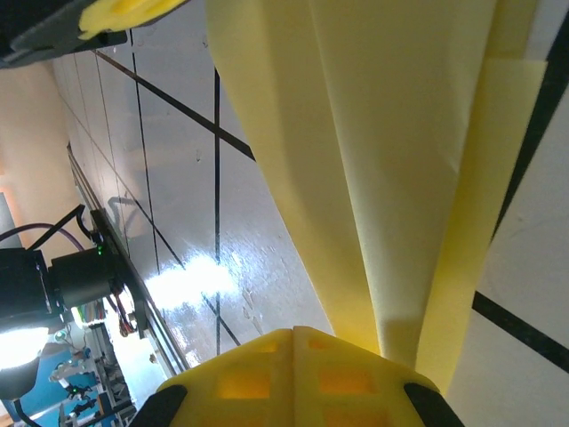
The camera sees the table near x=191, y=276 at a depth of 0.21 m.
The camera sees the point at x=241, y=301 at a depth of 0.16 m.
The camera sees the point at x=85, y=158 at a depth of 0.46 m.
